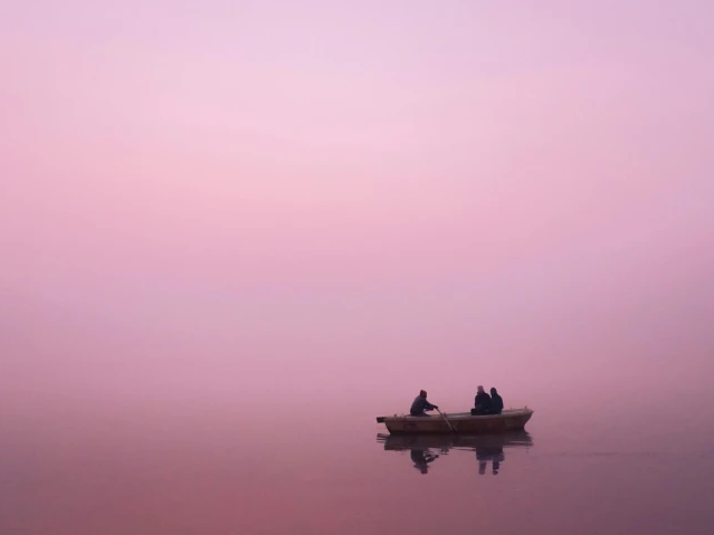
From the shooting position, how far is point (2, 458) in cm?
2585

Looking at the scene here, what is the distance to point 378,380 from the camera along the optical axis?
66620 millimetres

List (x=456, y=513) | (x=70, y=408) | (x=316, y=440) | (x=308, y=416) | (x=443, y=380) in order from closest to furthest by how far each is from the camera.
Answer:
(x=456, y=513) < (x=316, y=440) < (x=308, y=416) < (x=70, y=408) < (x=443, y=380)

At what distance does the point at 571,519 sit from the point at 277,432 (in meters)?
18.6

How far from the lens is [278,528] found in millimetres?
15781

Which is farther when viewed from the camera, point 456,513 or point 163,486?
point 163,486

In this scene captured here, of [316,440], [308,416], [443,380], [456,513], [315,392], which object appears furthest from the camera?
[443,380]

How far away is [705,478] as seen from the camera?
18289mm

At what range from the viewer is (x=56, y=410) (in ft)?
145

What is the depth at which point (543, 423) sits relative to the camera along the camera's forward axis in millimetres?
30898

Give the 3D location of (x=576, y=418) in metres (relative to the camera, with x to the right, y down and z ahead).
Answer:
(9.70, 6.69, 32.74)

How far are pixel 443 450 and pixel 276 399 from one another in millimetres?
27593

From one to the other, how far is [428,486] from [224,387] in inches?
1885

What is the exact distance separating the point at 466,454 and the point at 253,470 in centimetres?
672

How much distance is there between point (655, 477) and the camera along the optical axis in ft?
61.4

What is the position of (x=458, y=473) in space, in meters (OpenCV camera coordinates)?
(2.80, 5.67, 20.36)

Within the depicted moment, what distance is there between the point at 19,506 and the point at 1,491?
215cm

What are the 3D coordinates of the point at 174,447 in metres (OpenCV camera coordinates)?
(-6.96, 6.88, 28.25)

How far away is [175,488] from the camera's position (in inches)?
804

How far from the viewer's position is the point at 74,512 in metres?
17.8

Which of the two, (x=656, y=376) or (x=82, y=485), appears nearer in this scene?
(x=82, y=485)

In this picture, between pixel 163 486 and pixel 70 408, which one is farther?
pixel 70 408

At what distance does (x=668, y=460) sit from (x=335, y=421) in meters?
17.6
